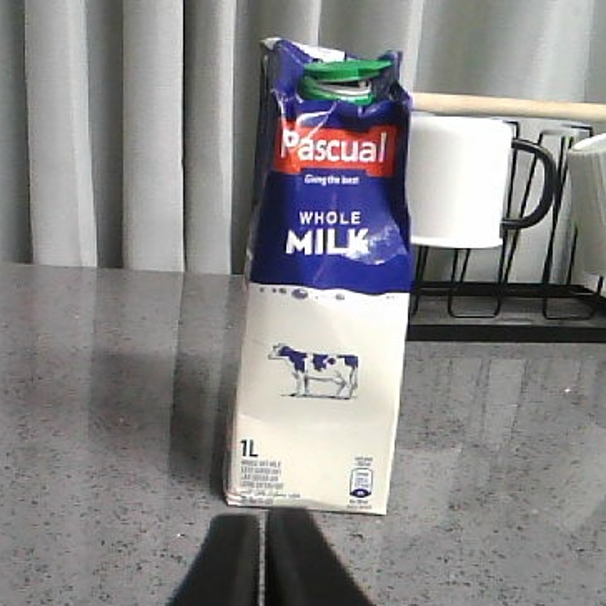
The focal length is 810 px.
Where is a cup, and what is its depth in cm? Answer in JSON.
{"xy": [456, 153], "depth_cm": 56.9}
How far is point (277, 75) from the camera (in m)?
0.335
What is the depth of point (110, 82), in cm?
73.4
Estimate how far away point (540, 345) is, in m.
0.644
